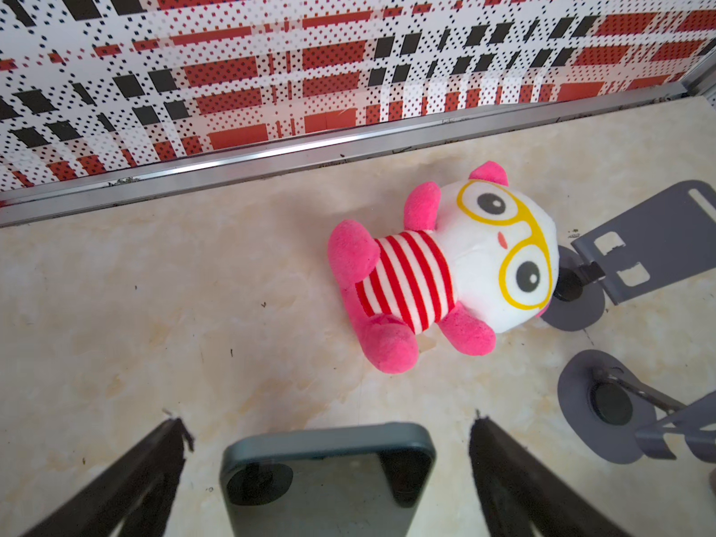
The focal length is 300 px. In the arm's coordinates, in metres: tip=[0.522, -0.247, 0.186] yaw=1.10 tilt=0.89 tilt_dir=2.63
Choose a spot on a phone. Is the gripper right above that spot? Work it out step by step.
Phone: pixel (327, 475)
Where the gripper would land: (324, 440)
Gap right in the image ≈ 0.001 m
Gap up in the image ≈ -0.009 m
Image right, in the arm's axes = (cos(yaw), sin(yaw)) = (cos(1.10), sin(1.10)) = (0.454, 0.891)
Image up, in the arm's axes = (-sin(yaw), cos(yaw)) = (-0.891, 0.454)
Move = gap right × image right + gap up × image up = 0.001 × (0.454, 0.891) + (-0.009) × (-0.891, 0.454) = (0.008, -0.003) m
New position = tip + move = (0.522, -0.247) + (0.008, -0.003) = (0.530, -0.250) m
Length of the move = √(0.008² + (-0.003)²) = 0.009 m
Lined up (within 0.02 m)? 0.009 < 0.02, so yes
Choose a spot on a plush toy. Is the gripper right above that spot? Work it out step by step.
Plush toy: pixel (444, 270)
Where the gripper would land: (324, 440)
Gap right in the image ≈ 0.095 m
Gap up in the image ≈ 0.099 m
Image right, in the arm's axes = (cos(yaw), sin(yaw)) = (cos(1.10), sin(1.10)) = (0.454, 0.891)
Image up, in the arm's axes = (-sin(yaw), cos(yaw)) = (-0.891, 0.454)
Move = gap right × image right + gap up × image up = 0.095 × (0.454, 0.891) + 0.099 × (-0.891, 0.454) = (-0.045, 0.130) m
New position = tip + move = (0.522, -0.247) + (-0.045, 0.130) = (0.477, -0.117) m
Length of the move = √((-0.045)² + 0.130²) = 0.138 m
Lined up (within 0.02 m)? 0.138 ≥ 0.02, so no
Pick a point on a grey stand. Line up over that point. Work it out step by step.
Grey stand: pixel (672, 237)
Where the gripper would land: (324, 440)
Gap right in the image ≈ 0.259 m
Gap up in the image ≈ 0.115 m
Image right, in the arm's axes = (cos(yaw), sin(yaw)) = (cos(1.10), sin(1.10)) = (0.454, 0.891)
Image up, in the arm's axes = (-sin(yaw), cos(yaw)) = (-0.891, 0.454)
Move = gap right × image right + gap up × image up = 0.259 × (0.454, 0.891) + 0.115 × (-0.891, 0.454) = (0.015, 0.283) m
New position = tip + move = (0.522, -0.247) + (0.015, 0.283) = (0.537, 0.036) m
Length of the move = √(0.015² + 0.283²) = 0.283 m
Lined up already (within 0.02 m)? 0.283 ≥ 0.02, so no
